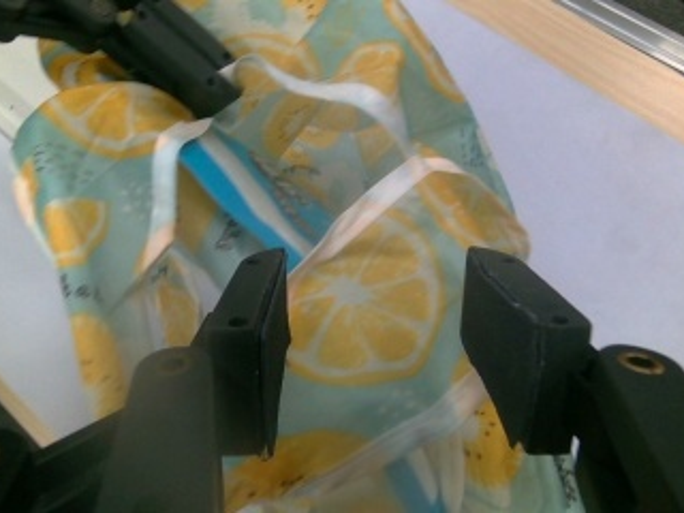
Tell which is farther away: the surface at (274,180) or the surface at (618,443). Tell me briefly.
It would be the surface at (274,180).
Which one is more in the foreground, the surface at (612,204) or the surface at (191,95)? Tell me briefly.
Should be the surface at (191,95).
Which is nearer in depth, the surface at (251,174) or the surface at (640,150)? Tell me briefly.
The surface at (251,174), it seems.
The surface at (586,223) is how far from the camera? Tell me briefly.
The camera is 36.9 cm from the surface at (586,223).
